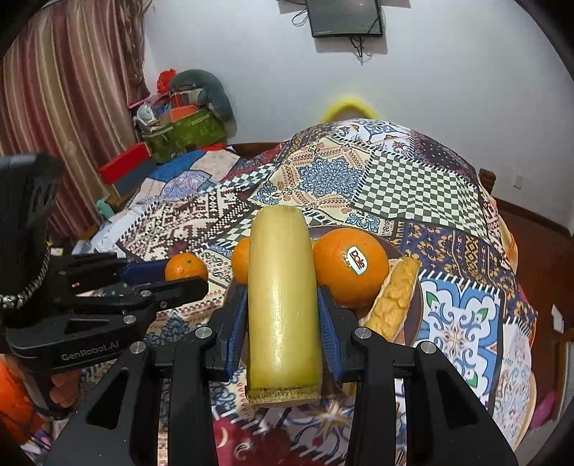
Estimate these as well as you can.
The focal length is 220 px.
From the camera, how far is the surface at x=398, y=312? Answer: 11.3 cm.
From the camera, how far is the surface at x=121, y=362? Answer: 5.4 cm.
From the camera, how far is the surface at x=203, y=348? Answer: 7.0 cm.
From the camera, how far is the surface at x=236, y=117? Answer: 147.8 cm.
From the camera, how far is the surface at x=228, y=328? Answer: 8.1 cm.
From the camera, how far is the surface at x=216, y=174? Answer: 88.0 cm.
